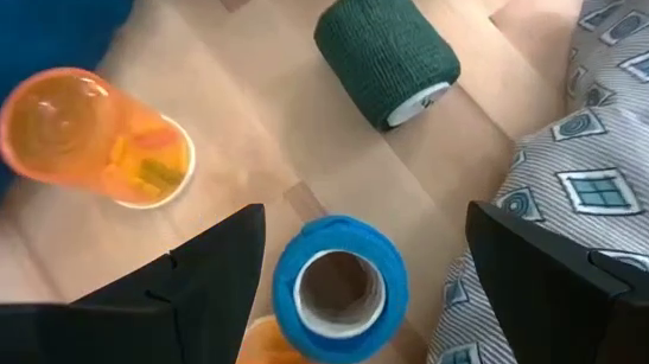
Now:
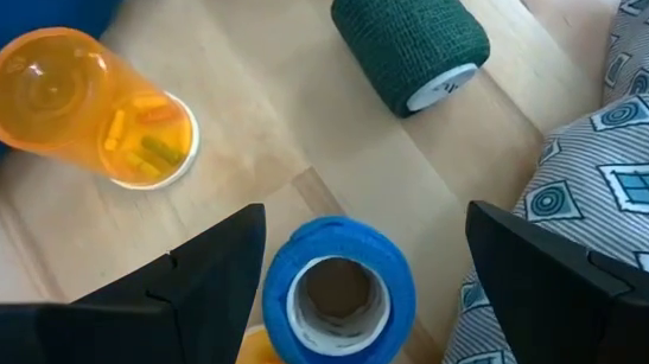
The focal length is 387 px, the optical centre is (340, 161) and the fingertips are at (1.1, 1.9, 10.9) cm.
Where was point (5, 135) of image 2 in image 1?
[20, 167]
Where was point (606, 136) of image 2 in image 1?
[564, 146]
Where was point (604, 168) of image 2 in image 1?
[561, 175]
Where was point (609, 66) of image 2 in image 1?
[570, 78]
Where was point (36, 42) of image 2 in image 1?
[46, 82]
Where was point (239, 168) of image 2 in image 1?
[233, 184]
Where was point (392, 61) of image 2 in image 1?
[371, 82]
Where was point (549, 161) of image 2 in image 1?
[516, 169]
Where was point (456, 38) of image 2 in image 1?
[428, 61]
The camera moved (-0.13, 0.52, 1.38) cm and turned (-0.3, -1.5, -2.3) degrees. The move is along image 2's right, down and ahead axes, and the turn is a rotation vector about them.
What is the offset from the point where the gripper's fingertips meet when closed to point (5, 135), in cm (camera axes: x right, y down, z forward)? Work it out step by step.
Same point in image 1: (20, 167)
Lens distortion: small
With the camera's turn undone = (20, 167) rotated by (0.3, 1.5, 2.3) degrees = (37, 152)
Disparity in x = 37 - 5 = 32 px
Pixels from centre = 37 - 340 = -303 px
Depth = (focal length * move right - pixels from centre * move ahead) / disparity = (387 * (-0.13) - (-303) * 1.38) / 32 = (-50.31 - (-418.14)) / 32 = 367.83 / 32 = 11.5 cm
Right of the camera = (x - centre x) * depth / focal length = (5 - 340) * 11.5 / 387 = -10.0 cm
Down from the camera = (y - centre y) * depth / focal length = (135 - 161) * 11.5 / 387 = -0.8 cm
Offset = (right, down, depth) - fingertips = (-10.0, -0.8, 11.5) - (1.1, 1.9, 10.9) = (-11.1, -2.7, 0.6) cm
Is that point where the fingertips would close? no
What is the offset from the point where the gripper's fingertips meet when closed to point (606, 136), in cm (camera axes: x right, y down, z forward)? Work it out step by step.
Same point in image 1: (564, 146)
Lens distortion: small
With the camera's turn undone = (564, 146) rotated by (0.3, 1.5, 2.3) degrees = (578, 153)
Disparity in x = 578 - 606 = -28 px
Pixels from centre = 578 - 340 = 238 px
Depth = (focal length * move right - pixels from centre * move ahead) / disparity = (387 * (-0.13) - 238 * 1.38) / (-28) = (-50.31 - 328.44) / (-28) = -378.75 / (-28) = 13.5 cm
Right of the camera = (x - centre x) * depth / focal length = (606 - 340) * 13.5 / 387 = 9.3 cm
Down from the camera = (y - centre y) * depth / focal length = (136 - 161) * 13.5 / 387 = -0.9 cm
Offset = (right, down, depth) - fingertips = (9.3, -0.9, 13.5) - (1.1, 1.9, 10.9) = (8.2, -2.8, 2.6) cm
Is that point where the fingertips would close? no
